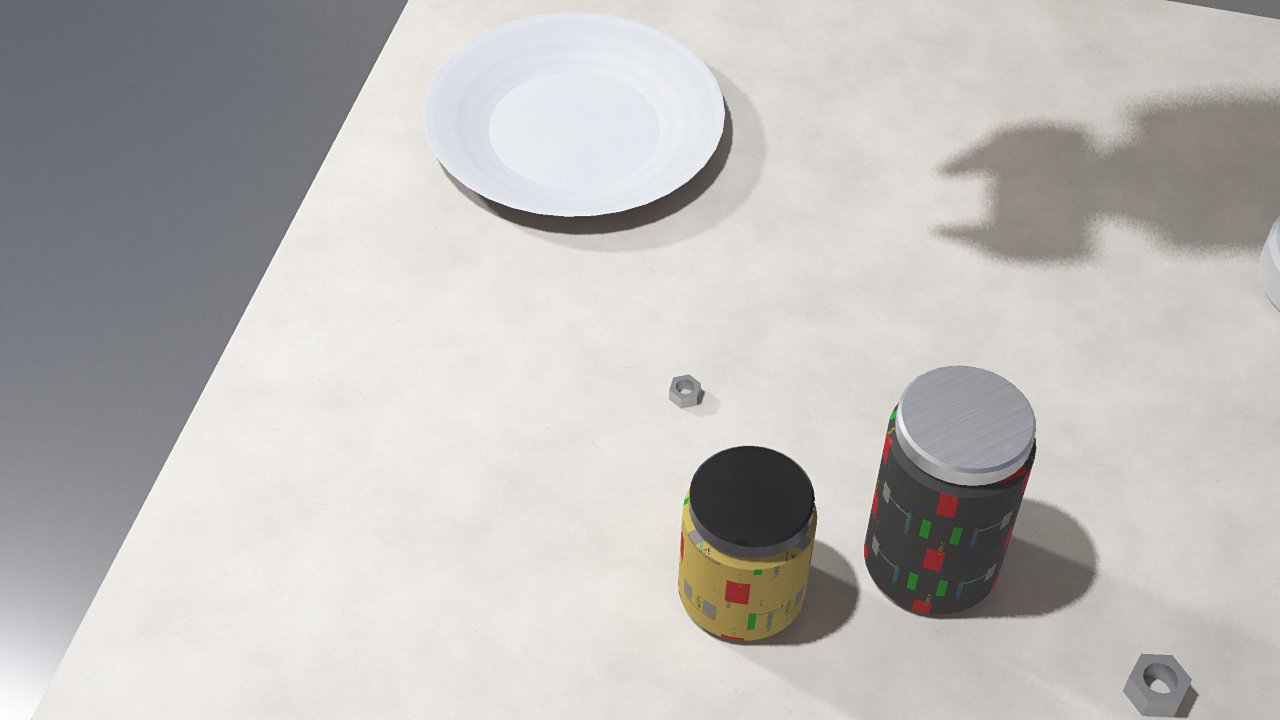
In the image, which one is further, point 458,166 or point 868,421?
point 458,166

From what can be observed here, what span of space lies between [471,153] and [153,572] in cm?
40.5

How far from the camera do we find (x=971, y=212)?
4.401 feet

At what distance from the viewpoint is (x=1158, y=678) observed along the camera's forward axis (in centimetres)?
109.0

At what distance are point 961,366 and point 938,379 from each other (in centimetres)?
1.7

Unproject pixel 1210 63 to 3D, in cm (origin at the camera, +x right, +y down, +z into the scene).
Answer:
(45.5, -23.6, 145.5)

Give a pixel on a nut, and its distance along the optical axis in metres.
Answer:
(1162,672), 1.084 metres

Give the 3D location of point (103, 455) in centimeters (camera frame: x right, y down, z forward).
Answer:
(-56.7, 10.1, 193.1)

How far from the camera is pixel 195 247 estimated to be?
2128 millimetres

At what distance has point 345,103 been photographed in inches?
90.28

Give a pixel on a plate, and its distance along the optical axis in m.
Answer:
(573, 114), 1.395 m

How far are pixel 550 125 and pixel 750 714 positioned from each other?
0.52 meters

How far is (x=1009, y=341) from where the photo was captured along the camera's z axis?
1.26 metres

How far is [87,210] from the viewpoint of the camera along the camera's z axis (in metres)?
2.16

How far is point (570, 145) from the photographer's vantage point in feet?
4.50

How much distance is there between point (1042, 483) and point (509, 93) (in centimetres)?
51.3

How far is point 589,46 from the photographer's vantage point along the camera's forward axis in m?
1.43

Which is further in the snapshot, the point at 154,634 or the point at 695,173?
the point at 695,173

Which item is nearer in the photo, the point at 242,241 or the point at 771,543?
the point at 771,543
